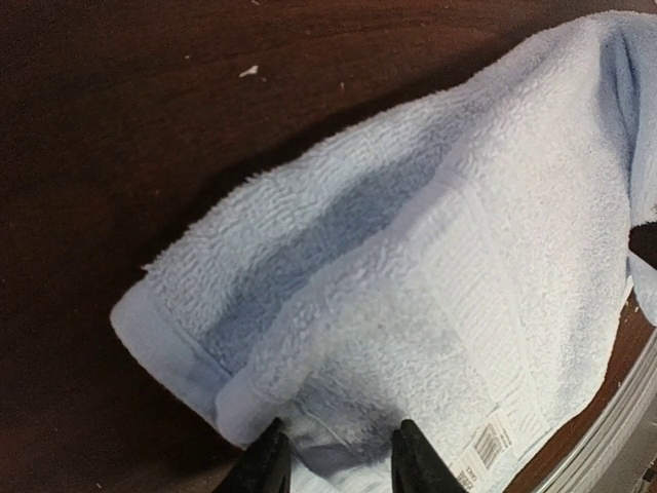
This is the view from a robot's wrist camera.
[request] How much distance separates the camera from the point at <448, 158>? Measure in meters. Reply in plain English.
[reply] By my estimate, the point at <448, 158> is 0.089 m from the camera.
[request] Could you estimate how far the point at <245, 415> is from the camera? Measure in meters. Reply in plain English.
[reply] The distance from the camera to the point at <245, 415> comes out to 0.074 m.
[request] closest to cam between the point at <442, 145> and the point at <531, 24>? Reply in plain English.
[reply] Of the point at <442, 145> and the point at <531, 24>, the shallower in depth is the point at <442, 145>.
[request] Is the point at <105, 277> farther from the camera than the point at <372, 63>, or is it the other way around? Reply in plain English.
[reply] Given the point at <105, 277> and the point at <372, 63>, the farther one from the lens is the point at <372, 63>.
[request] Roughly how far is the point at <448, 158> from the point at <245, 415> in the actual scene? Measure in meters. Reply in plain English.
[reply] A string stretched from the point at <448, 158> to the point at <245, 415> would measure 0.084 m.
